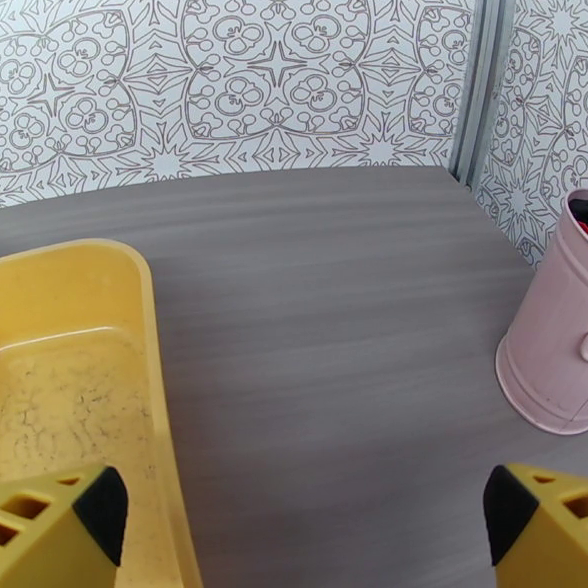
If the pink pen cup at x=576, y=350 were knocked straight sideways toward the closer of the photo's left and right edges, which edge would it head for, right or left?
Right.

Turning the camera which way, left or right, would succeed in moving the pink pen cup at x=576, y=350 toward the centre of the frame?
Right.

